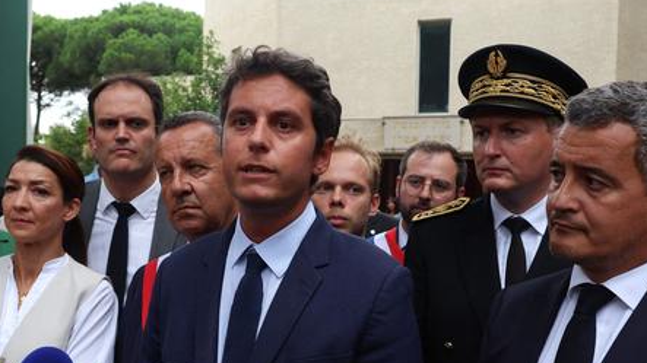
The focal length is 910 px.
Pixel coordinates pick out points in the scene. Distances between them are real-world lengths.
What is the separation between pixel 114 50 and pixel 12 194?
1769 inches

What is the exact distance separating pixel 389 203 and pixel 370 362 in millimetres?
17083

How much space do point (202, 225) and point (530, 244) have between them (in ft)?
4.47

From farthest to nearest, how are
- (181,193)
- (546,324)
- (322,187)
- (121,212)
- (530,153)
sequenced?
(322,187), (121,212), (181,193), (530,153), (546,324)

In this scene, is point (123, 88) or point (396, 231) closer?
point (123, 88)

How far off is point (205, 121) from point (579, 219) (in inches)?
77.7

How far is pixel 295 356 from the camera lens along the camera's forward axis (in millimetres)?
2374

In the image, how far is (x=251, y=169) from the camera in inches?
97.3

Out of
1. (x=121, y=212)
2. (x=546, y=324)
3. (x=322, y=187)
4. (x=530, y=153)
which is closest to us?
(x=546, y=324)

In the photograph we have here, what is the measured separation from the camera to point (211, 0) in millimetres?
27667

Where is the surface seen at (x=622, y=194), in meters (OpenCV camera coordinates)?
(0.73, 0.03, 2.26)

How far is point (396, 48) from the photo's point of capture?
74.3ft

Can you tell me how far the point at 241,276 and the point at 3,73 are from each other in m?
12.2

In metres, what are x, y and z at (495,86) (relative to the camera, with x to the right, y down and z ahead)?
(0.59, -0.32, 3.13)

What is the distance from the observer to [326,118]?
2618mm

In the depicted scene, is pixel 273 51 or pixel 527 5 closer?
pixel 273 51

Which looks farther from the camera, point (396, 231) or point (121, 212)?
point (396, 231)

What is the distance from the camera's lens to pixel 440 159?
5720 mm

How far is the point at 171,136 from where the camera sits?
12.6 feet

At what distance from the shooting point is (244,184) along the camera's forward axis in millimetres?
2475

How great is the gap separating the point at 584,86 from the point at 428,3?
19.7 metres

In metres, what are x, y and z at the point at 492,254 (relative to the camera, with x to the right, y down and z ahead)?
(0.57, 0.24, 3.09)

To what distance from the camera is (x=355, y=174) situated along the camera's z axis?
17.5ft
